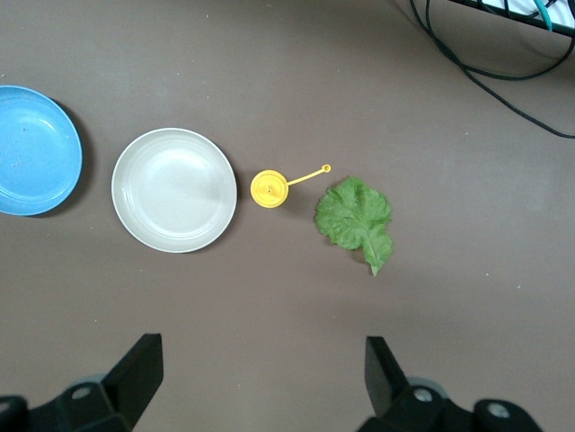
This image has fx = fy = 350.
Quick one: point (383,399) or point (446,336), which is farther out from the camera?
point (446,336)
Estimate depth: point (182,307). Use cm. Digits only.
60.7
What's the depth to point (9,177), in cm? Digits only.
55.4
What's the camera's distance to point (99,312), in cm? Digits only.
60.3
